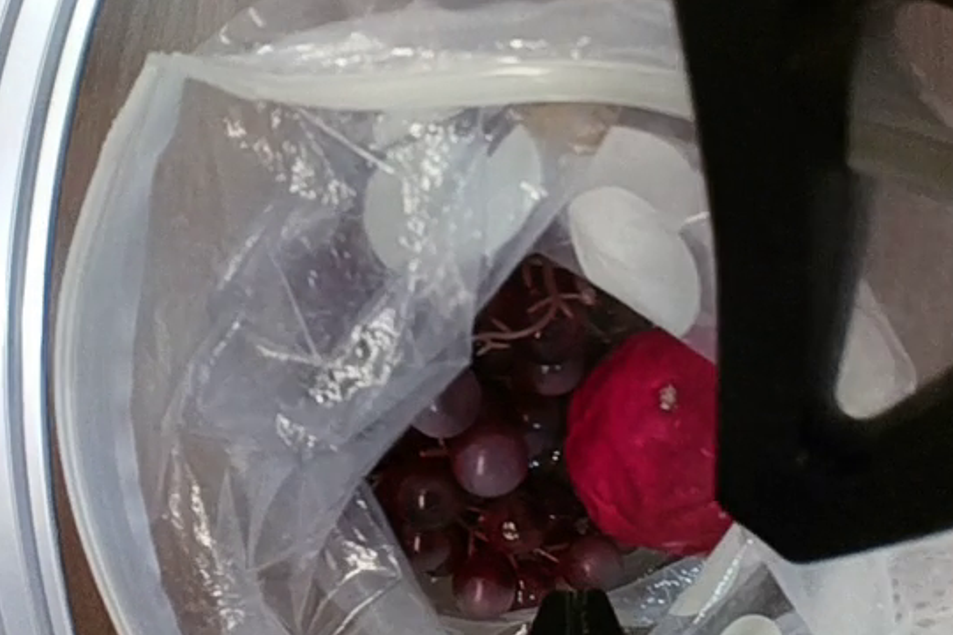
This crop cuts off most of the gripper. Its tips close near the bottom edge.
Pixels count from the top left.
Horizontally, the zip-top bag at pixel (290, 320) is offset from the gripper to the left.
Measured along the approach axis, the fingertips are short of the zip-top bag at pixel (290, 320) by 8.5 cm.
